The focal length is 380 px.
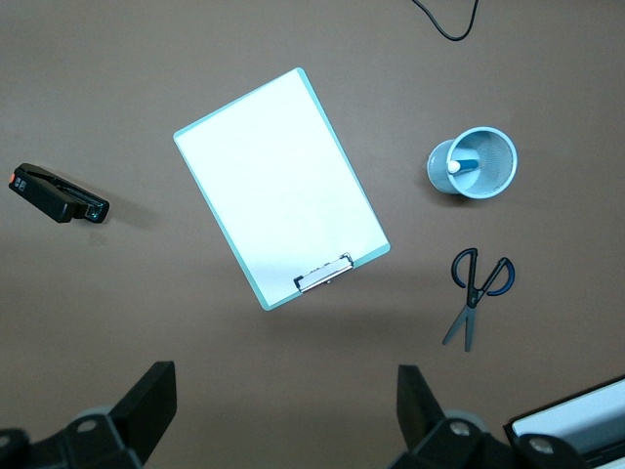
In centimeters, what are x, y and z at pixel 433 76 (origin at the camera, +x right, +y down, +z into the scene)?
(17.6, -23.8, 55.9)

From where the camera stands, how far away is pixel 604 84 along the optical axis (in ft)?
1.82

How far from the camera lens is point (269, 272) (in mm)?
591

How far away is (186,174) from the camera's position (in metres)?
0.58

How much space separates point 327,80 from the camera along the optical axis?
56.3cm

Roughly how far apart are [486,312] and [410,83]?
1.216 ft

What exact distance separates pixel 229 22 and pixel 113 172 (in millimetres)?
288

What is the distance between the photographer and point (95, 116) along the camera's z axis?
57.6 centimetres

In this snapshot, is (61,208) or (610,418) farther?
(610,418)

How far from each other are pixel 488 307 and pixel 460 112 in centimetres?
30.2

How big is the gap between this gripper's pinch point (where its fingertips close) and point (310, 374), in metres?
0.47

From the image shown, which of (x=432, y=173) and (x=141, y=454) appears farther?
(x=432, y=173)

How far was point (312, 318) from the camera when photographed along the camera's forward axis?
1.963 ft

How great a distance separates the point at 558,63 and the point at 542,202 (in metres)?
0.20

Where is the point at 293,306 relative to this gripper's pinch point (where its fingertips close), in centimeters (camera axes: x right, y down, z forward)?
(-2.3, 5.1, 43.4)

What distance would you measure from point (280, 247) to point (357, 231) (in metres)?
0.12

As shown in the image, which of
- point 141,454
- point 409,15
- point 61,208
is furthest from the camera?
point 409,15

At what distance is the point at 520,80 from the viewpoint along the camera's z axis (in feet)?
1.82

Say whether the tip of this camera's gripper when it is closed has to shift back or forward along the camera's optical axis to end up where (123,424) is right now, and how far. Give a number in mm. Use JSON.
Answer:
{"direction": "back", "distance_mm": 51}

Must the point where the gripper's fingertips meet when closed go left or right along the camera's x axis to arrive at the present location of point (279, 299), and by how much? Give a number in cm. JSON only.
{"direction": "left", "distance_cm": 4.4}

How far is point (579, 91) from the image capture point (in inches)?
21.86

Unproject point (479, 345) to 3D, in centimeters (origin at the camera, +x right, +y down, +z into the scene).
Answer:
(26.0, 17.3, 59.6)

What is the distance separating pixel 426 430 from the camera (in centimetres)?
11.3

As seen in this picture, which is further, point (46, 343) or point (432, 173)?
point (46, 343)

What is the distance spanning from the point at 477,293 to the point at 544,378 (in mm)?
180

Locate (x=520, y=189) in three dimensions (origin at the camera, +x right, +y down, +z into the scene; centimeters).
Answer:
(31.4, -7.2, 57.1)

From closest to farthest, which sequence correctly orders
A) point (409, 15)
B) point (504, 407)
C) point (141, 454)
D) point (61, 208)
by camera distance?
point (141, 454), point (61, 208), point (409, 15), point (504, 407)
